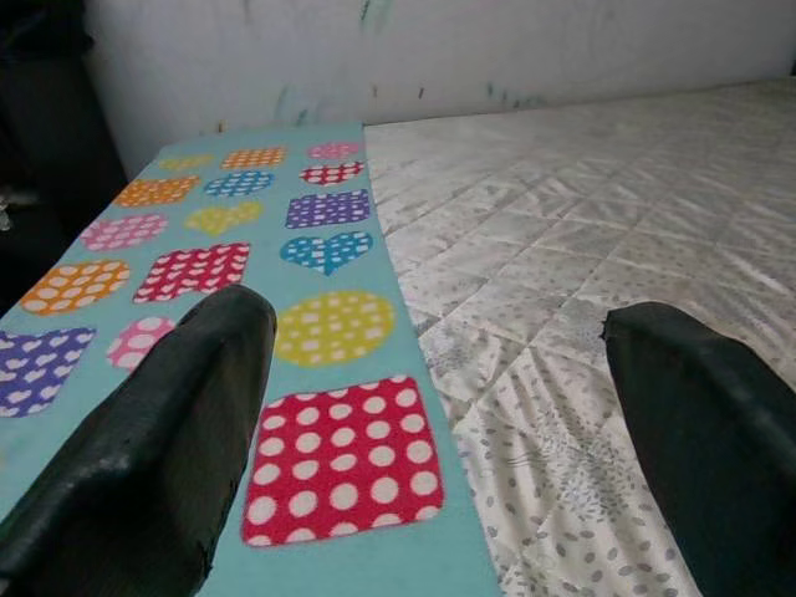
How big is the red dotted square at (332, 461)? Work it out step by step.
Physical span ≈ 13.3 cm
Edges: (252, 476), (435, 444)
Span in the image = √((435 - 252)² + (476 - 444)²) = 186 px
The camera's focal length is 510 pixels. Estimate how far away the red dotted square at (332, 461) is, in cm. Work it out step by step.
Distance from the camera = focal length · physical span / span in the image = 510 · 13.3 / 186 = 36.5 cm
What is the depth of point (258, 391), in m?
0.093
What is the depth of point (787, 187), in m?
0.743
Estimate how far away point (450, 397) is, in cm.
42.2
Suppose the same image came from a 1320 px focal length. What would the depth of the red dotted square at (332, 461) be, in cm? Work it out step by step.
Distance from the camera = focal length · physical span / span in the image = 1320 · 13.3 / 186 = 94.4 cm
